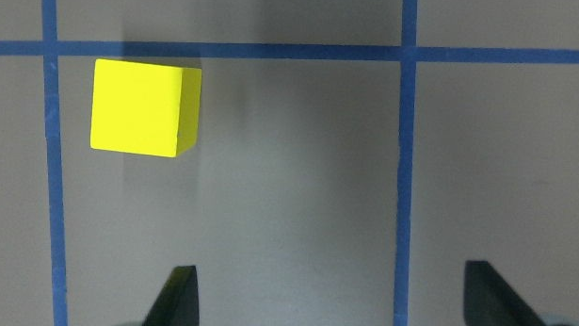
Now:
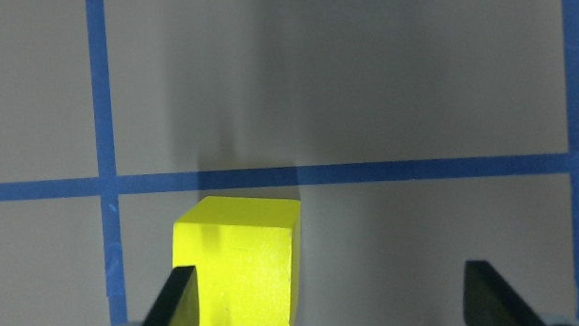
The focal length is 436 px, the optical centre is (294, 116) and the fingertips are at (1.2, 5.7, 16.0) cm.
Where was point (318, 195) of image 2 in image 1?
[216, 66]
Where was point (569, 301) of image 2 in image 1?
[394, 156]
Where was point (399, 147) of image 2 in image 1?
[279, 34]
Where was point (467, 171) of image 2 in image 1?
[328, 54]
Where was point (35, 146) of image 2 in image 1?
out of view
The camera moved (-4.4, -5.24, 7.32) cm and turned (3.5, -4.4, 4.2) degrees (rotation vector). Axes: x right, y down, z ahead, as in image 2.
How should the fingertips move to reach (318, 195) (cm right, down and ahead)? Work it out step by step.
Same point in image 1: (216, 66)
Lens distortion: small
Without the rotation = (216, 66) rotated by (-3.5, 4.4, -4.2) degrees = (248, 98)
Shift in y = 98 − 195 = -97 px
Pixels from centre = 98 − 116 = -18 px
Depth = (focal length × move down − pixels from centre × move ahead) ÷ shift = (436 × (-5.24) − (-18) × 7.32) ÷ (-97) = (-2284.64 − (-131.76)) ÷ (-97) = -2152.88 ÷ (-97) = 22.2 cm
Right of the camera = (x − centre x) × depth ÷ focal length = (318 − 294) × 22.2 ÷ 436 = 1.2 cm
Down from the camera = (y − centre y) × depth ÷ focal length = (195 − 116) × 22.2 ÷ 436 = 4.0 cm
From the fingertips = (right, down, depth) − fingertips = (1.2, 4.0, 22.2) − (1.2, 5.7, 16.0) = (0.0, -1.7, 6.2) cm
Would the fingertips close on that exact spot? no
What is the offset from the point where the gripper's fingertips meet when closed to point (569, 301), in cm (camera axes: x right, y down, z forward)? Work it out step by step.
Same point in image 1: (394, 156)
Lens distortion: small
Without the rotation = (394, 156) rotated by (-3.5, 4.4, -4.2) degrees = (435, 175)
Shift in x = 435 − 569 = -134 px
Pixels from centre = 435 − 294 = 141 px
Depth = (focal length × move right − pixels from centre × move ahead) ÷ shift = (436 × (-4.4) − 141 × 7.32) ÷ (-134) = (-1918.4 − 1032.12) ÷ (-134) = -2950.52 ÷ (-134) = 22.0 cm
Right of the camera = (x − centre x) × depth ÷ focal length = (569 − 294) × 22.0 ÷ 436 = 13.9 cm
Down from the camera = (y − centre y) × depth ÷ focal length = (301 − 116) × 22.0 ÷ 436 = 9.3 cm
From the fingertips = (right, down, depth) − fingertips = (13.9, 9.3, 22.0) − (1.2, 5.7, 16.0) = (12.7, 3.6, 6.0) cm
Would the fingertips close on that exact spot? no
